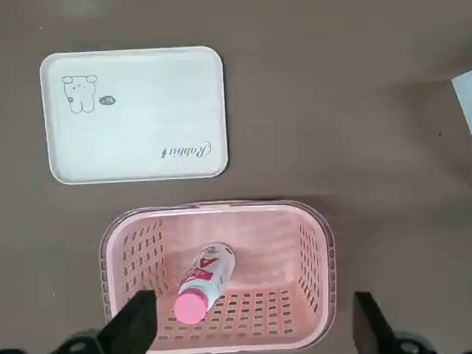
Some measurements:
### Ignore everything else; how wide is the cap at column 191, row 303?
Approximately 0.040 metres.

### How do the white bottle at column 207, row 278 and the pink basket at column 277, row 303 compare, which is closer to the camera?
The white bottle.

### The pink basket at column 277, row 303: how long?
Approximately 0.298 metres.

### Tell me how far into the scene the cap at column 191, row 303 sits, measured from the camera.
Approximately 0.397 metres.

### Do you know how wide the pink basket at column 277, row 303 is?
Approximately 0.201 metres.

